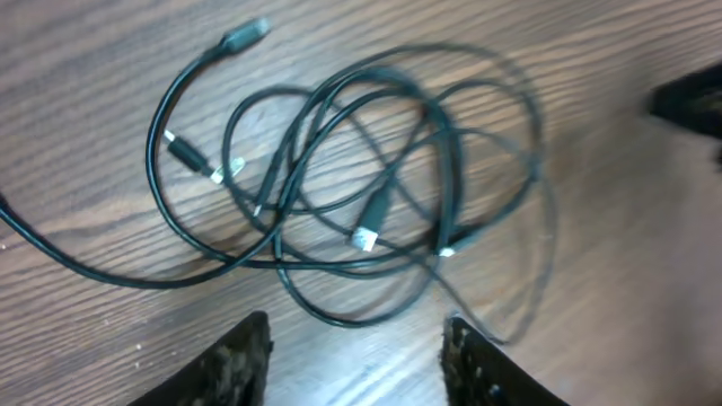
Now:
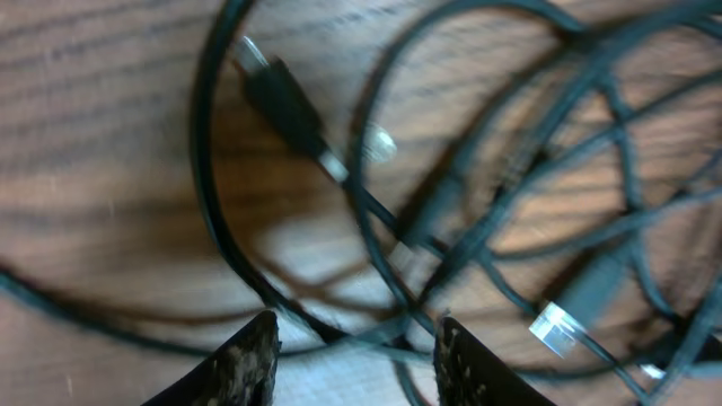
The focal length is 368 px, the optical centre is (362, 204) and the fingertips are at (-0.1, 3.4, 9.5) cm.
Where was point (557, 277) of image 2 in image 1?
[362, 214]
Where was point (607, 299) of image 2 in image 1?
[386, 216]
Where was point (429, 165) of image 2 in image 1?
[266, 167]
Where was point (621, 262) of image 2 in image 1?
[388, 195]
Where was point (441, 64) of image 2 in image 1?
[258, 123]
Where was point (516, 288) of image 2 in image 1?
[339, 224]
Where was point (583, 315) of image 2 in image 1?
[375, 227]
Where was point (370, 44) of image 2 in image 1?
[222, 123]
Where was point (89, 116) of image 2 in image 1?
[103, 180]
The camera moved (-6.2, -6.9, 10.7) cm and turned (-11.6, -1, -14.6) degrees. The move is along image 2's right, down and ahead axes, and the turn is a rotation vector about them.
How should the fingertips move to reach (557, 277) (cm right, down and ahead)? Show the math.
Same point in image 1: (362, 214)
Lens distortion: small
With the camera's turn undone = (362, 214) rotated by (11.6, 1, 14.6) degrees = (375, 140)
Shift in x = 375 - 557 = -182 px
Pixels from centre = 375 - 362 = 13 px
Depth = (focal length * move right - pixels from centre * move ahead) / shift = (368 * (-6.2) - 13 * 10.7) / (-182) = (-2281.6 - 139.1) / (-182) = -2420.7 / (-182) = 13.3 cm
Right of the camera = (x - centre x) * depth / focal length = (557 - 362) * 13.3 / 368 = 7.0 cm
Down from the camera = (y - centre y) * depth / focal length = (277 - 204) * 13.3 / 368 = 2.6 cm
From the fingertips = (right, down, depth) - fingertips = (7.0, 2.6, 13.3) - (-0.1, 3.4, 9.5) = (7.1, -0.8, 3.8) cm
Between the fingers? no
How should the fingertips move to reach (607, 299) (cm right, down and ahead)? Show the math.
Same point in image 1: (386, 216)
Lens distortion: small
With the camera's turn undone = (386, 216) rotated by (11.6, 1, 14.6) degrees = (398, 148)
Shift in x = 398 - 607 = -209 px
Pixels from centre = 398 - 362 = 36 px
Depth = (focal length * move right - pixels from centre * move ahead) / shift = (368 * (-6.2) - 36 * 10.7) / (-209) = (-2281.6 - 385.2) / (-209) = -2666.8 / (-209) = 12.8 cm
Right of the camera = (x - centre x) * depth / focal length = (607 - 362) * 12.8 / 368 = 8.5 cm
Down from the camera = (y - centre y) * depth / focal length = (299 - 204) * 12.8 / 368 = 3.3 cm
From the fingertips = (right, down, depth) - fingertips = (8.5, 3.3, 12.8) - (-0.1, 3.4, 9.5) = (8.6, -0.1, 3.3) cm
Between the fingers? no
